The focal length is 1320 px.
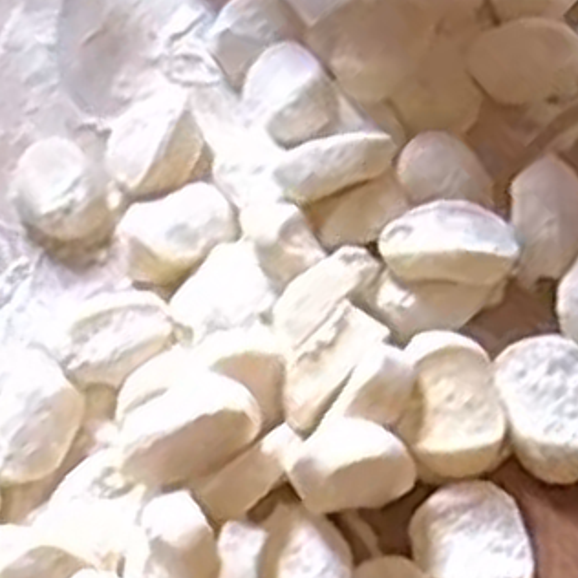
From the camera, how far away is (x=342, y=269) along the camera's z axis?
0.33m

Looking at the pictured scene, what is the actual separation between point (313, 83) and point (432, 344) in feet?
0.29

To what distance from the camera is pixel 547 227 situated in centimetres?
33.1

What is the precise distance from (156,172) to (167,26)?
0.06 metres

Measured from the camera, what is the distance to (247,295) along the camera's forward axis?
0.34 m

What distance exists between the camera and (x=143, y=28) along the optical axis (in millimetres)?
406

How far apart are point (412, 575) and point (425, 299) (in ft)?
0.23

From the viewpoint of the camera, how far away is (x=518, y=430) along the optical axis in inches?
12.38

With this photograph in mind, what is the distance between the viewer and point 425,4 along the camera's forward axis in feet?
1.22

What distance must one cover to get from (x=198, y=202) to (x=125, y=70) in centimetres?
6.4

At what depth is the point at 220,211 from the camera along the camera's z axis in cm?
35.3

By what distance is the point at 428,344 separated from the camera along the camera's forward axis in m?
0.32

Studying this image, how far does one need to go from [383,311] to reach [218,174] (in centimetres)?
6.4

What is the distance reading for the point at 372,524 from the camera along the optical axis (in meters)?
0.32

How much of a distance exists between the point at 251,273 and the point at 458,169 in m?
0.06

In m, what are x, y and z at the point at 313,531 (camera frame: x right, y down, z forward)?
(0.006, 0.056, 0.306)

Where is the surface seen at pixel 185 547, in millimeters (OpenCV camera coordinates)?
(-23, 57, 294)

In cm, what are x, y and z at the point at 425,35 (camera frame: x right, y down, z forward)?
(3.8, -7.1, 36.8)
